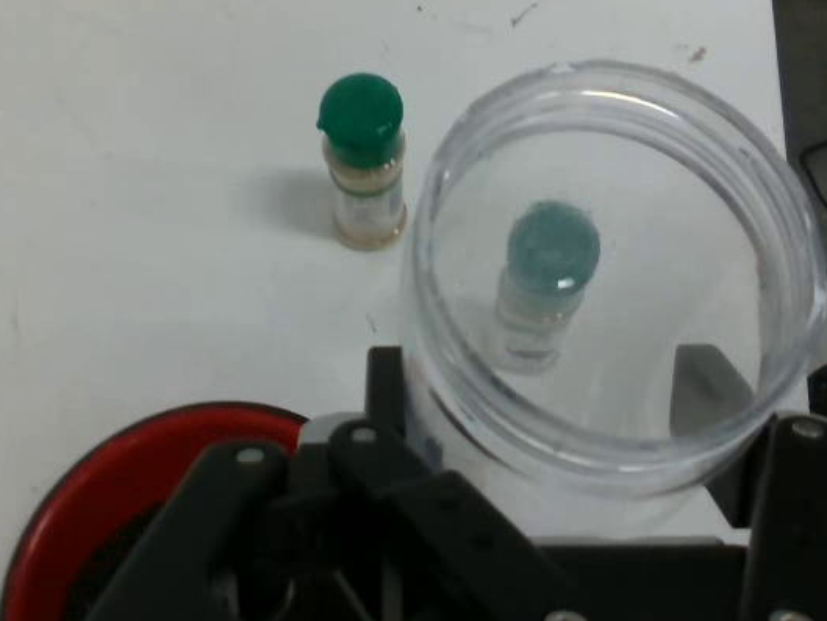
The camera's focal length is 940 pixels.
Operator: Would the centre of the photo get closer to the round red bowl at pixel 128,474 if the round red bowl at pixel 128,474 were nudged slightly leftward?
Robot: no
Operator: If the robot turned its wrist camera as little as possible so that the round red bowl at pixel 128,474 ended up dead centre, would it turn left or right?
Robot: left
